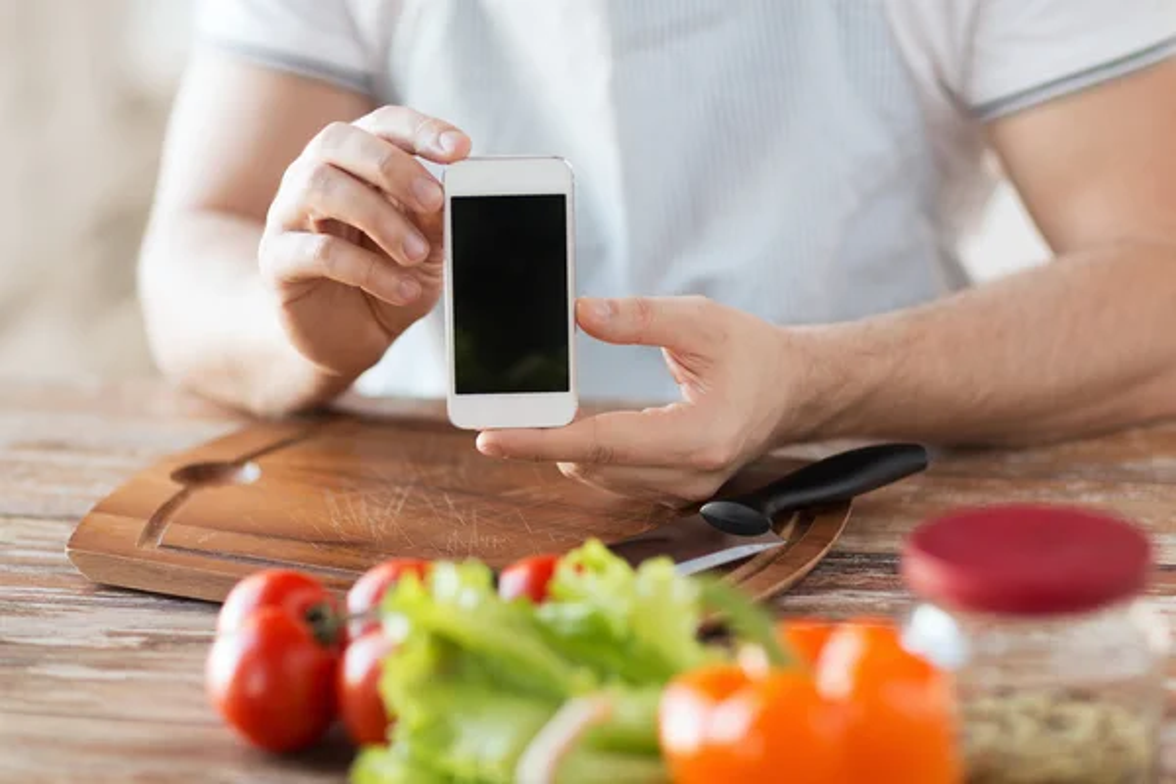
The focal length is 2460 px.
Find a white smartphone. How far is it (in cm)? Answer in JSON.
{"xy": [510, 293], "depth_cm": 113.6}
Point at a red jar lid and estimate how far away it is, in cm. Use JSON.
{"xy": [1026, 559], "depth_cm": 84.3}
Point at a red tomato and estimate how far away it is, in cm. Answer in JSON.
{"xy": [273, 681], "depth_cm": 93.0}
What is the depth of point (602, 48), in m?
1.429
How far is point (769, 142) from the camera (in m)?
1.444
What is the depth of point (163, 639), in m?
1.063
